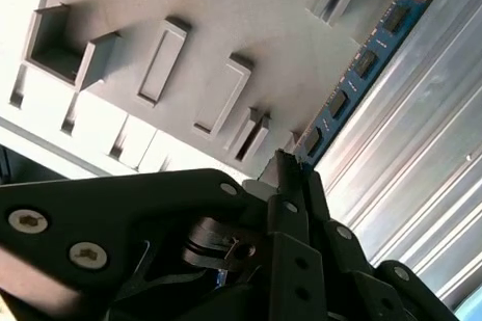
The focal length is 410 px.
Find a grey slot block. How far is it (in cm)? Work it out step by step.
Location: (225, 87)
Endpoints: (200, 131), (241, 59)
Size in the image = sqrt((241 - 200)**2 + (131 - 59)**2) = 83 px
Real size ~ 5.7 cm
Distance from the camera = focal length * real size / size in the image = 410 * 5.7 / 83 = 28.2 cm
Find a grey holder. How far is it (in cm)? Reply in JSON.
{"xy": [50, 54], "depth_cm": 26.1}
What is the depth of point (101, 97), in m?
0.294
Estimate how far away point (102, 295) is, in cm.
7.2
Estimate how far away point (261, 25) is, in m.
0.266
